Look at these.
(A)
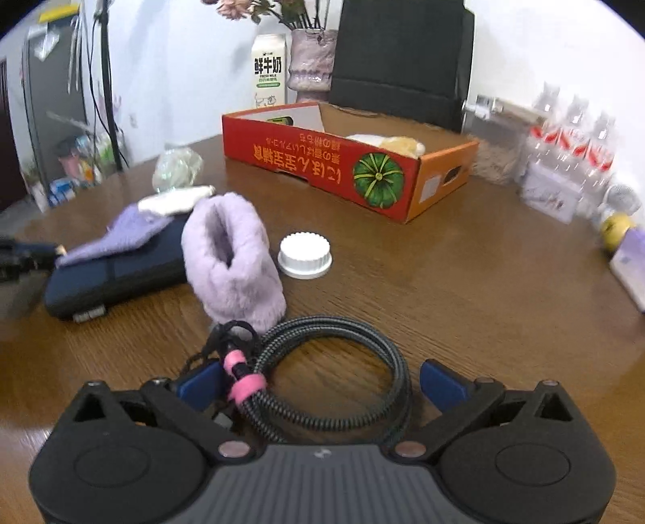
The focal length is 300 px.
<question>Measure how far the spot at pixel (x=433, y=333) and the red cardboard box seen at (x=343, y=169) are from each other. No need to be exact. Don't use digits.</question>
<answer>twenty centimetres</answer>
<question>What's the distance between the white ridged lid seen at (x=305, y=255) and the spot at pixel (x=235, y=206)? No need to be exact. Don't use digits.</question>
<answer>six centimetres</answer>
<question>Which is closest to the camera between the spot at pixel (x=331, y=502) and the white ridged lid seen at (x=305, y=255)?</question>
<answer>the spot at pixel (x=331, y=502)</answer>
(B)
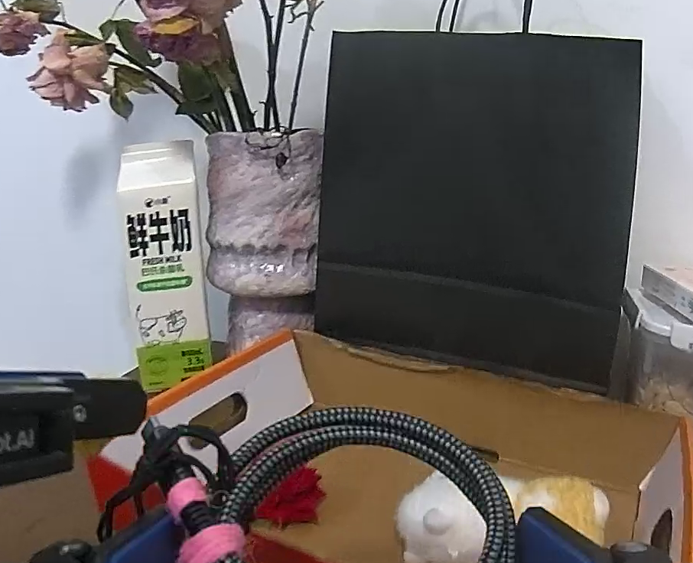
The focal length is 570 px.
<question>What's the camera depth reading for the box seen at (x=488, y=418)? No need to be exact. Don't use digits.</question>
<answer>forty-one centimetres</answer>
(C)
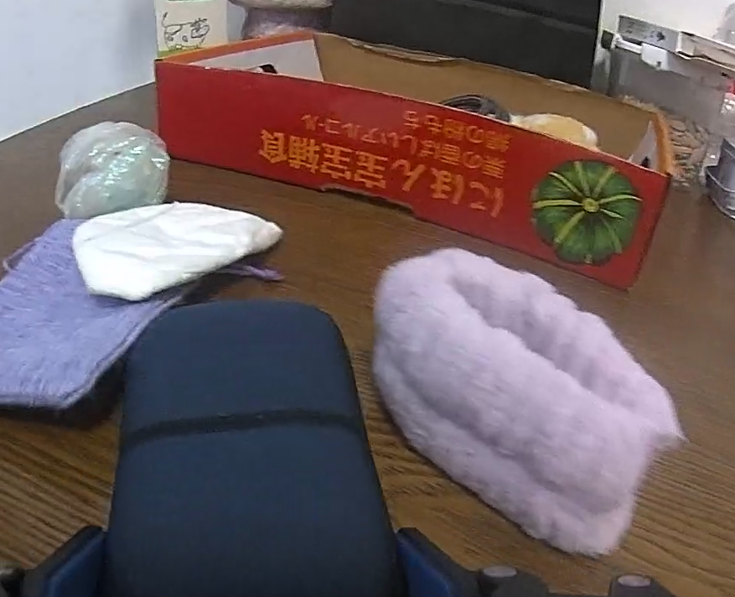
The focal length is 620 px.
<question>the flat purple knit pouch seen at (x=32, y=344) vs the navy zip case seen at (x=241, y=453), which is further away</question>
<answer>the flat purple knit pouch</answer>
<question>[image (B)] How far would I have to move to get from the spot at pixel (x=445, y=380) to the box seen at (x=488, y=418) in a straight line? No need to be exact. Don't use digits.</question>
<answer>four centimetres</answer>
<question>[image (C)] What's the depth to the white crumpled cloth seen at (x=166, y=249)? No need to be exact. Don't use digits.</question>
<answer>twenty-five centimetres</answer>
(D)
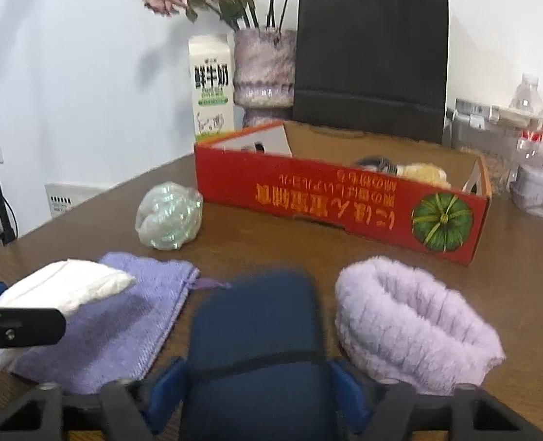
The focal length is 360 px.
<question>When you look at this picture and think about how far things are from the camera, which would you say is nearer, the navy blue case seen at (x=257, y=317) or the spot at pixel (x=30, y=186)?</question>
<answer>the navy blue case seen at (x=257, y=317)</answer>
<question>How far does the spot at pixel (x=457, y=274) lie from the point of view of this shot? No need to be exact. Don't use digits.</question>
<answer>twenty-nine centimetres</answer>
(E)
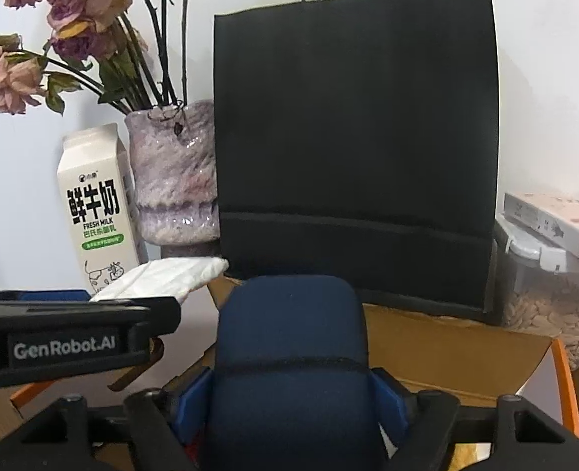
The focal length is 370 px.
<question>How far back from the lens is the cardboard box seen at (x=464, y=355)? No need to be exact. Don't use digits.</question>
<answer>twenty-five centimetres</answer>
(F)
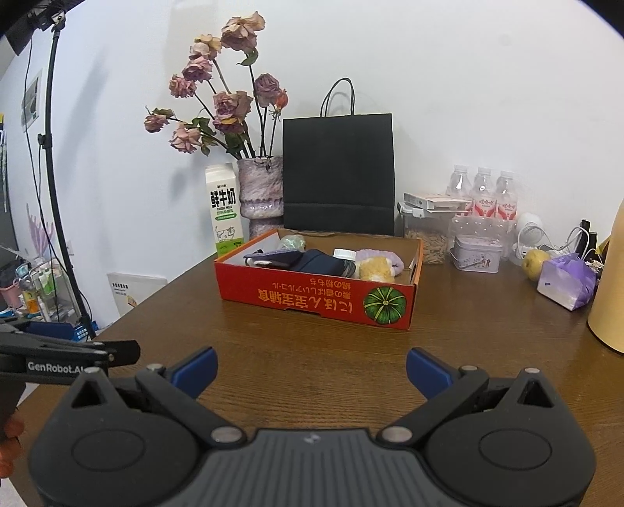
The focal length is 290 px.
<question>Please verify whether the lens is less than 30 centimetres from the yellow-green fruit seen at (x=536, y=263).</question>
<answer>no</answer>
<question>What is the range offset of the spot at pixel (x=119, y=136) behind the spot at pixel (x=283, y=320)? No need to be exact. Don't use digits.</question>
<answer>thirty-eight centimetres</answer>
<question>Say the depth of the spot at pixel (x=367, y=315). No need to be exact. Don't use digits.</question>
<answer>forty centimetres</answer>
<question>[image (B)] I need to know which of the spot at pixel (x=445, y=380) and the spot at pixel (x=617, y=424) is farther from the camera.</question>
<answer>the spot at pixel (x=445, y=380)</answer>
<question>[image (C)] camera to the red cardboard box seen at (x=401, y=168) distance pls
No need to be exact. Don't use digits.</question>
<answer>thirty-five centimetres</answer>
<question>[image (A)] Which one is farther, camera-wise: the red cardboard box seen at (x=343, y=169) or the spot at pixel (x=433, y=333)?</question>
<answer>the red cardboard box seen at (x=343, y=169)</answer>
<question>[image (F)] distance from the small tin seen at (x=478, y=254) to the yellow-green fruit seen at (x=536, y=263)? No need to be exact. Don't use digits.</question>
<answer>fourteen centimetres</answer>
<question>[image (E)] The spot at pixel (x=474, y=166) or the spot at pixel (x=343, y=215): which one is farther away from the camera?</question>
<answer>the spot at pixel (x=343, y=215)</answer>
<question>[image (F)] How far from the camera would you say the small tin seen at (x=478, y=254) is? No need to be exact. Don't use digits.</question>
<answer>fifty-five centimetres</answer>
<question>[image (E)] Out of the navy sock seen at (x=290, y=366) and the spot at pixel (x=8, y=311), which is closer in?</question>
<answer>the spot at pixel (x=8, y=311)</answer>
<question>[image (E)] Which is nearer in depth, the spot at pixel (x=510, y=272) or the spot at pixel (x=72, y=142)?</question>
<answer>the spot at pixel (x=510, y=272)</answer>
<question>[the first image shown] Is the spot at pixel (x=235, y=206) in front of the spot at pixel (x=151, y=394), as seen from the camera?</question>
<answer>no</answer>
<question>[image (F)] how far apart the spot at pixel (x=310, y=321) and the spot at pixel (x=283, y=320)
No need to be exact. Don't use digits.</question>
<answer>four centimetres</answer>
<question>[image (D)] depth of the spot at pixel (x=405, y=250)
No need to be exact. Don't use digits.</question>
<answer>thirty-three centimetres</answer>
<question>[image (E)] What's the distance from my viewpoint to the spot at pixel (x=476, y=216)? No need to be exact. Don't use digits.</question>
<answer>twenty-six centimetres</answer>
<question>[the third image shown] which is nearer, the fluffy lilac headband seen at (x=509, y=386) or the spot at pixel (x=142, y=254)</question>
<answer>the fluffy lilac headband seen at (x=509, y=386)</answer>
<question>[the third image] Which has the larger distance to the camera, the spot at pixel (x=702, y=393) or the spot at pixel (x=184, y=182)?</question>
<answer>the spot at pixel (x=184, y=182)</answer>
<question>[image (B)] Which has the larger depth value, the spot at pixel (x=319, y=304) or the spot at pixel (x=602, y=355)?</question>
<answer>the spot at pixel (x=319, y=304)</answer>
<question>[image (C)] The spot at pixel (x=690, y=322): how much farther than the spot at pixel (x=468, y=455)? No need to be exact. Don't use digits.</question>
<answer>fourteen centimetres</answer>
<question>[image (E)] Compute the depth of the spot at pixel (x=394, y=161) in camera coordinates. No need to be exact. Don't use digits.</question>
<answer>twenty-eight centimetres</answer>
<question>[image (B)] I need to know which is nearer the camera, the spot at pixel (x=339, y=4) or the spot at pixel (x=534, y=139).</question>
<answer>the spot at pixel (x=534, y=139)</answer>
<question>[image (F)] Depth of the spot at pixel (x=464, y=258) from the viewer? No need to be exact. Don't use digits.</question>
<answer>fifty-six centimetres</answer>
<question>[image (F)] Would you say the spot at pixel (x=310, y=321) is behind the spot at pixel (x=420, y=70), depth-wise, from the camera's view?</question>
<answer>no</answer>
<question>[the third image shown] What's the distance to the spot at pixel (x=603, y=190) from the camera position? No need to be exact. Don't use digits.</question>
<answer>thirty-one centimetres</answer>
